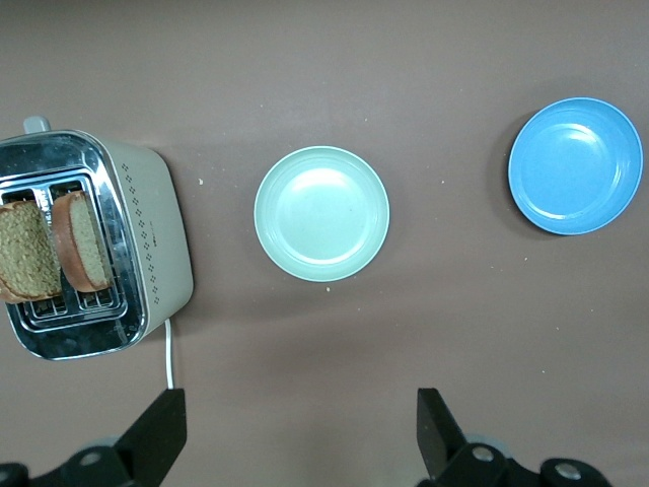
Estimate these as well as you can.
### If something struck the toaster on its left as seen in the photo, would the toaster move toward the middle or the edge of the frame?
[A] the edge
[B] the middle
B

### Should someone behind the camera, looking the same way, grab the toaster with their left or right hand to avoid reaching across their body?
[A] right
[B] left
B

